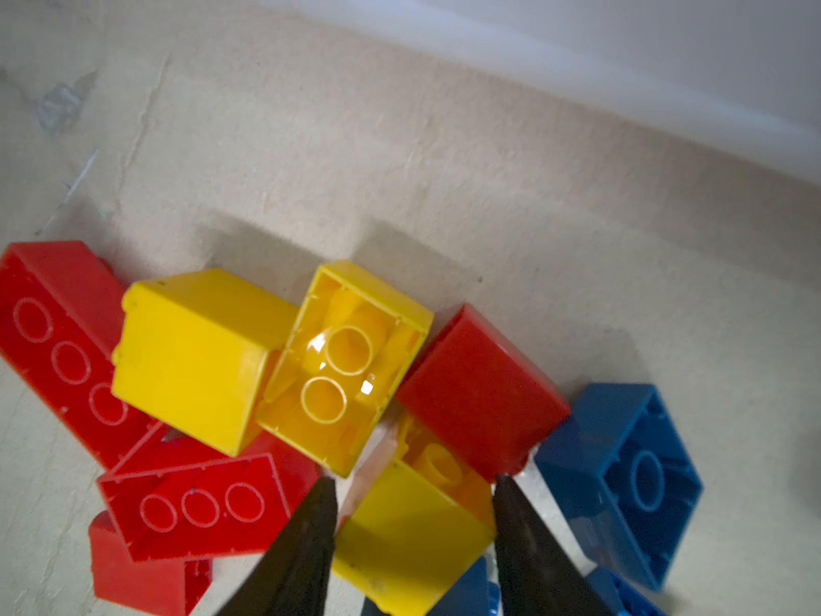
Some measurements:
Prompt: Which direction, left or right, in the camera's frame, would you tell someone to slide the stray blue brick near x=614, y=463 so it sits level with the gripper side to side?
Response: left

Prompt: If a reach ended at the stray blue brick near x=614, y=463 instead of the red lego near x=474, y=390, which way must the arm go to fix it, right or left?
Response: left

Prompt: Would turning the camera right swing it away from or toward the yellow lego near x=207, y=328?
Response: away from

Prompt: To wedge a folded napkin into the gap between the red lego near x=474, y=390 and the yellow lego near x=207, y=328, which side of the yellow lego near x=207, y=328 should it go against, from the camera's view: left or right?
Response: right

